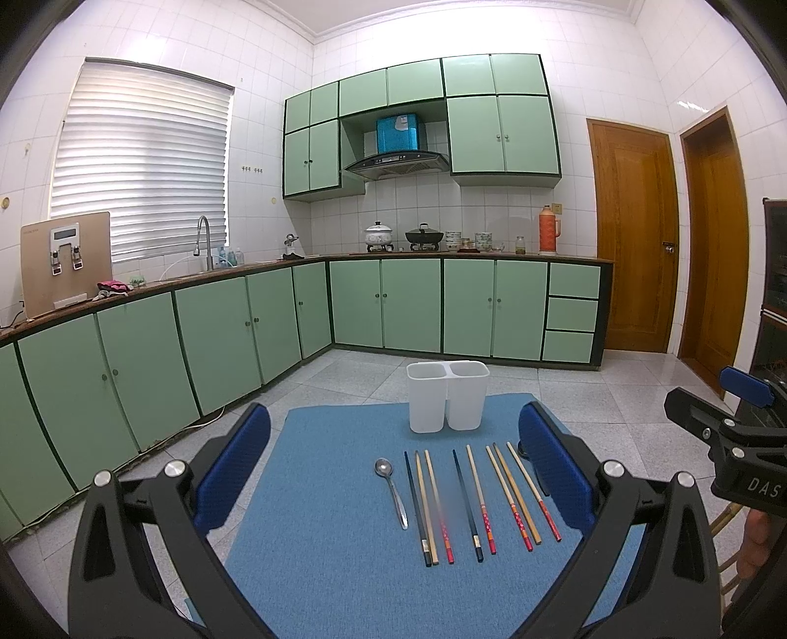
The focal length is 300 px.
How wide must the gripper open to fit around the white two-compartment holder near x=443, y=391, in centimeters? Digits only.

14.3

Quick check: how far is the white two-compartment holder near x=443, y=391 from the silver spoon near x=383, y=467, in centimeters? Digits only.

17.5

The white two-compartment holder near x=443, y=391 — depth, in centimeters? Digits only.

53.7

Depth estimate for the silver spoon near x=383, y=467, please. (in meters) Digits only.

0.454

